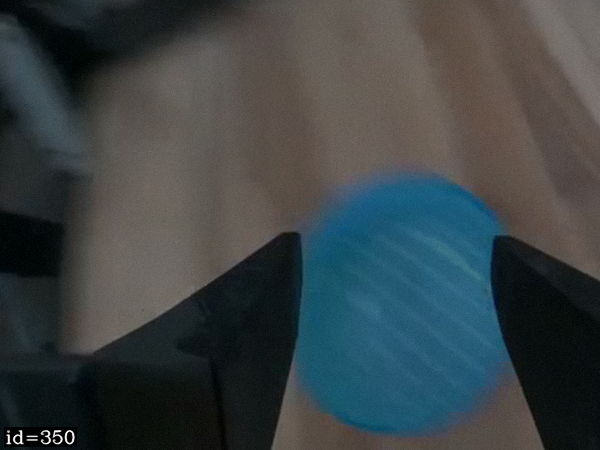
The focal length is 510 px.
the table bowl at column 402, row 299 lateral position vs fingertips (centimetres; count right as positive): 2
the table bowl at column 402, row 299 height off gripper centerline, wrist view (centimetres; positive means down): 12
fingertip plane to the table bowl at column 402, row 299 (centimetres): 15
